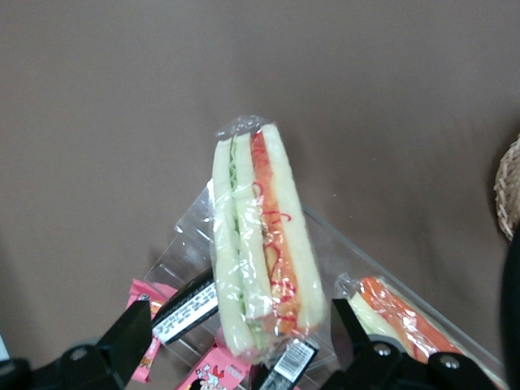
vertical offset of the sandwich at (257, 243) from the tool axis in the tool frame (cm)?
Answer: Up 3 centimetres
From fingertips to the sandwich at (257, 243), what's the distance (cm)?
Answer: Approx. 3 centimetres
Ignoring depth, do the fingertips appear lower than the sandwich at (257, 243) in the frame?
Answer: Yes
